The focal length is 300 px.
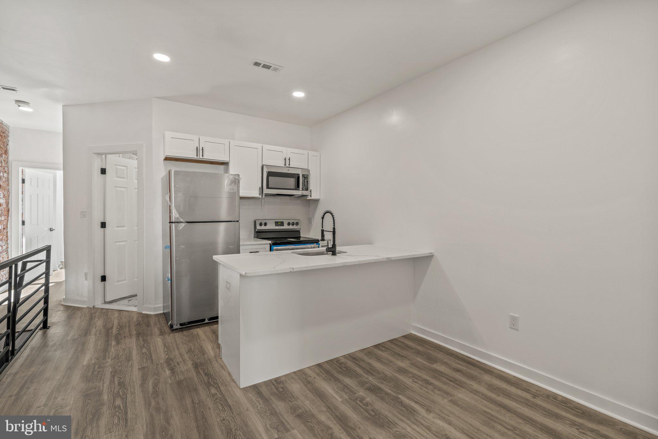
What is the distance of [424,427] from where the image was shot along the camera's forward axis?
5.73 feet

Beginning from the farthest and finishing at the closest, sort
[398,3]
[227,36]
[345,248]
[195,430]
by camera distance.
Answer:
[345,248], [227,36], [398,3], [195,430]

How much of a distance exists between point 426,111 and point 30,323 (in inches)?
166

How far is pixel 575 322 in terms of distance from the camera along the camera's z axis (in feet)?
6.71

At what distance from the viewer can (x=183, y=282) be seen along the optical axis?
3268 mm

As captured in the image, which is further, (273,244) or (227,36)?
(273,244)

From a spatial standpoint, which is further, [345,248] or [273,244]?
[273,244]

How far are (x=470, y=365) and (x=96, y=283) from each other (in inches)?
175

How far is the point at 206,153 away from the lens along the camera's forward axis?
3.80 metres

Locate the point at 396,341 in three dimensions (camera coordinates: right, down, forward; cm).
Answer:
(66, 118, 295)

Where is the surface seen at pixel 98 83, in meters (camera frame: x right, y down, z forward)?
(-2.48, -1.46, 3.27)

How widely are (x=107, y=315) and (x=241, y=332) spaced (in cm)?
257

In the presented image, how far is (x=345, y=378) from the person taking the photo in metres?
2.26

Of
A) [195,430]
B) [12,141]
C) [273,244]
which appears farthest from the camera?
[12,141]

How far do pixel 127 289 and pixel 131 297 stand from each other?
17 centimetres

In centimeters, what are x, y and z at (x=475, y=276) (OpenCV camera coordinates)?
(126, 49, 261)

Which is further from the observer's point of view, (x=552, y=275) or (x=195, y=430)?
(x=552, y=275)

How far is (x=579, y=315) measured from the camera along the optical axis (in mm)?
2027

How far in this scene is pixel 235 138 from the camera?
4289 mm

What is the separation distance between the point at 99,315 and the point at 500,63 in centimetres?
490

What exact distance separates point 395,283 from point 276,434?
1.73 meters

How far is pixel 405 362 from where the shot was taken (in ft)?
8.27

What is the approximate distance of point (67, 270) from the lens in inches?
158
